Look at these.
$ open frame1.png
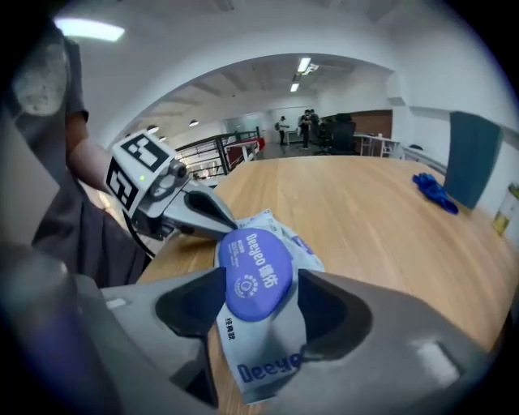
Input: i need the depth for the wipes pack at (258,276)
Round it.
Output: The depth is 0.11 m.
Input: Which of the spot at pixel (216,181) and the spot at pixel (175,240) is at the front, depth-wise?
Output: The spot at pixel (175,240), it seems.
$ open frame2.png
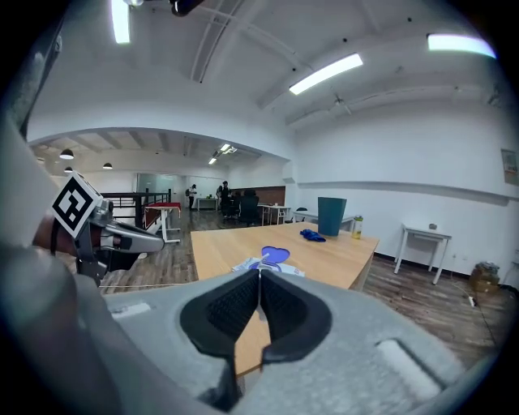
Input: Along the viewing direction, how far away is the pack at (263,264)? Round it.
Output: Around 0.38 m.
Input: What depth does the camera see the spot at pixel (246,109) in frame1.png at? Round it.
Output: It's about 4.54 m away.
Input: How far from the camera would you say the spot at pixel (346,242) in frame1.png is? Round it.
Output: Approximately 0.15 m.
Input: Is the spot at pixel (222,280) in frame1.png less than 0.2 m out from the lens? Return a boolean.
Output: True
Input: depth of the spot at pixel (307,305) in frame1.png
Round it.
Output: The spot at pixel (307,305) in frame1.png sits about 0.07 m away.
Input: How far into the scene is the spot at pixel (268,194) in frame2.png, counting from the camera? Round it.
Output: Approximately 4.63 m.
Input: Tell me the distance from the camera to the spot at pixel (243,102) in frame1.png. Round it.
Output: Estimated at 4.31 m.
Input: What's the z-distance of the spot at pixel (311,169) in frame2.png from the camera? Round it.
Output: It's 3.03 m away.
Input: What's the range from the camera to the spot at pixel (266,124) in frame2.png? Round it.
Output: Roughly 2.73 m.
